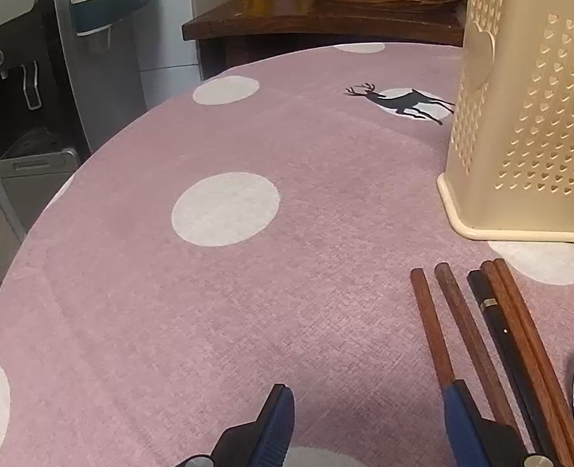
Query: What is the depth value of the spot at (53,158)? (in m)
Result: 0.725 m
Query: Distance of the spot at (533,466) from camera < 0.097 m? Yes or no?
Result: yes
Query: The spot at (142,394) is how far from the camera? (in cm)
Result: 15.7 cm
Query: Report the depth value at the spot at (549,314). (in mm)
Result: 163 mm
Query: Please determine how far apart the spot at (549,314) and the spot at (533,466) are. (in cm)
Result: 13.5 cm
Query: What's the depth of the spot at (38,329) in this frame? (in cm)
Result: 19.0 cm
